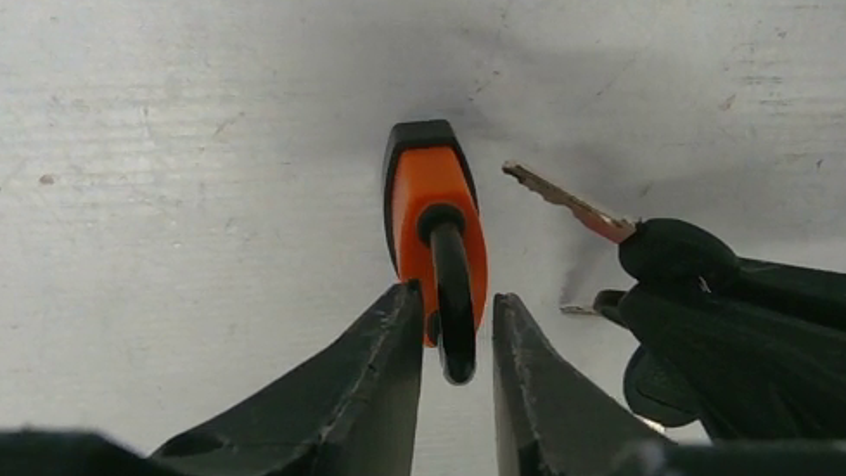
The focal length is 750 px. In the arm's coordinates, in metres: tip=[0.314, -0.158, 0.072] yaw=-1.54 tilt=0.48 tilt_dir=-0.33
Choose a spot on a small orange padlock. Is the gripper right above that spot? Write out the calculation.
Small orange padlock: at (429, 220)
Where the gripper would land: (454, 303)
Gap right in the image ≈ -0.003 m
Gap up in the image ≈ 0.010 m
Image right, in the arm's axes = (cos(yaw), sin(yaw)) = (cos(-1.54), sin(-1.54)) = (0.031, -1.000)
Image up, in the arm's axes = (-sin(yaw), cos(yaw)) = (1.000, 0.031)
Move = gap right × image right + gap up × image up = -0.003 × (0.031, -1.000) + 0.010 × (1.000, 0.031) = (0.010, 0.003) m
Goal = tip + move = (0.314, -0.158) + (0.010, 0.003) = (0.324, -0.155) m
Length of the move = √(0.010² + 0.003²) = 0.010 m
Lined up (within 0.02 m)? 0.010 < 0.02, so yes
